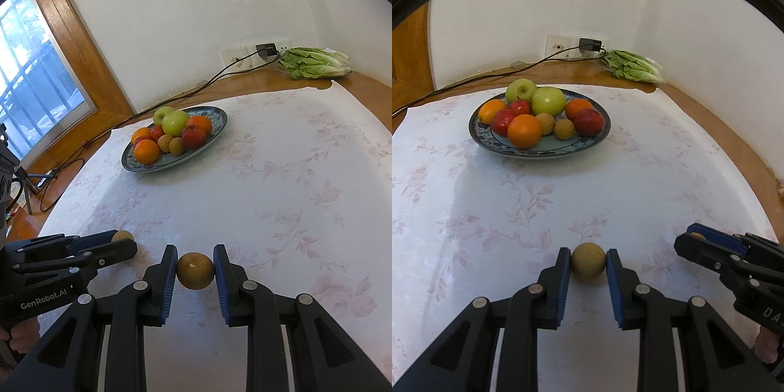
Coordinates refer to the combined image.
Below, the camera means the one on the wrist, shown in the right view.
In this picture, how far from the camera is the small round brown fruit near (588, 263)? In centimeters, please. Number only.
11.0
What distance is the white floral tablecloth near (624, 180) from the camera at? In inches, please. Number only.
7.5
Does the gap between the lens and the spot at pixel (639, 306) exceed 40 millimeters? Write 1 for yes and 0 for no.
1
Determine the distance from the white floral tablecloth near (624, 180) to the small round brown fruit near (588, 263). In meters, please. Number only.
0.105
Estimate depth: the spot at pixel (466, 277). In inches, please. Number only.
4.0
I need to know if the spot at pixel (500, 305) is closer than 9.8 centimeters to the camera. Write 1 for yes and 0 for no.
1
